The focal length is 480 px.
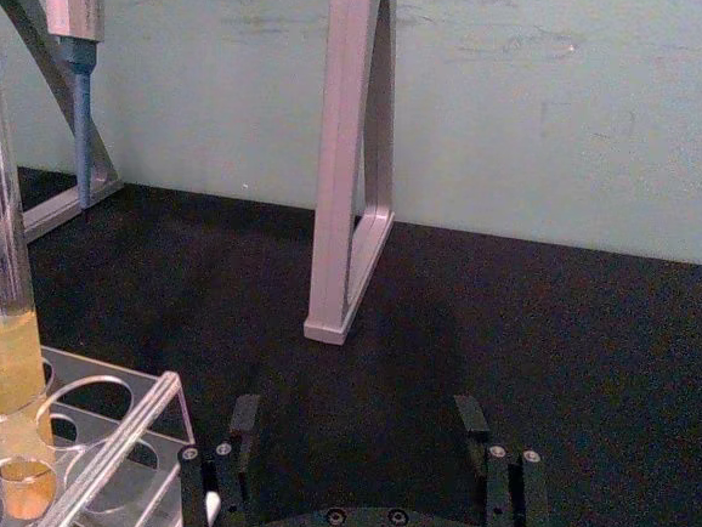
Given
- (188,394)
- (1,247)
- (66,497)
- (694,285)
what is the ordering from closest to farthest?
(66,497)
(1,247)
(188,394)
(694,285)

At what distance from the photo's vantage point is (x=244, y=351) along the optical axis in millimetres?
288

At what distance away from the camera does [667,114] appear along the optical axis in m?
0.346

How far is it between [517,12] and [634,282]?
21.6cm

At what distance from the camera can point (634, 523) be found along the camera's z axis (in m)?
0.208

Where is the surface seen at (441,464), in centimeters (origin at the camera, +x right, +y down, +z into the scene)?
(4.3, 9.6, 23.0)

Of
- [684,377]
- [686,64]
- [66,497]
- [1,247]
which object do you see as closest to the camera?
[66,497]

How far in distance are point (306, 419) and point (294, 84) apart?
284mm

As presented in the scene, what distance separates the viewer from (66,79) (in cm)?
39.4

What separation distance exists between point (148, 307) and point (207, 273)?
0.052m

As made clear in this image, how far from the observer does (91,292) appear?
333 mm

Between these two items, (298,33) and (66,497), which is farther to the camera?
(298,33)

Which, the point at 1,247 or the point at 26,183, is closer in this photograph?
the point at 1,247

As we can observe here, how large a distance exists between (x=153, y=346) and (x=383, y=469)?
0.157 m

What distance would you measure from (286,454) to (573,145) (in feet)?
1.014

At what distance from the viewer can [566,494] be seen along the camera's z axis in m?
0.217

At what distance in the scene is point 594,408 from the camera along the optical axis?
26.0 cm

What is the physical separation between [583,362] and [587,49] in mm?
217

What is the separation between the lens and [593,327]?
1.046 ft

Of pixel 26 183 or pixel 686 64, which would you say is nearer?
pixel 686 64

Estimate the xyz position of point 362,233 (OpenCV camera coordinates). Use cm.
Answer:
(0.9, -2.4, 38.4)

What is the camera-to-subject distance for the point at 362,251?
360 mm

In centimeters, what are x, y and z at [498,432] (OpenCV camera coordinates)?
(7.5, 8.6, 24.4)
